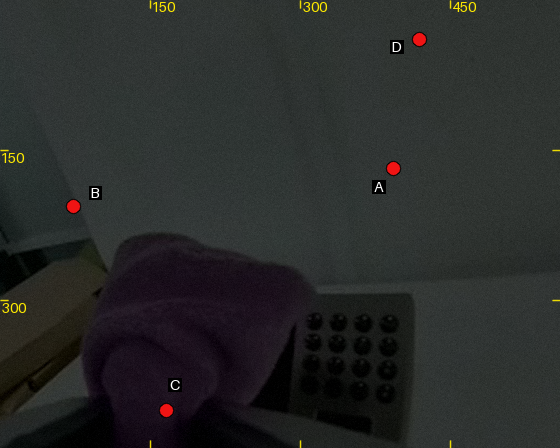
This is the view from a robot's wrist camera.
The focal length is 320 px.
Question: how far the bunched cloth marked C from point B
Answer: 100.2 centimetres

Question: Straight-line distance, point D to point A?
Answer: 13.8 centimetres

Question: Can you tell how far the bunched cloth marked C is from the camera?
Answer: 8.3 centimetres

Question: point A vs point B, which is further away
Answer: point B

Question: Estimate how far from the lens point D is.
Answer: 33.3 centimetres

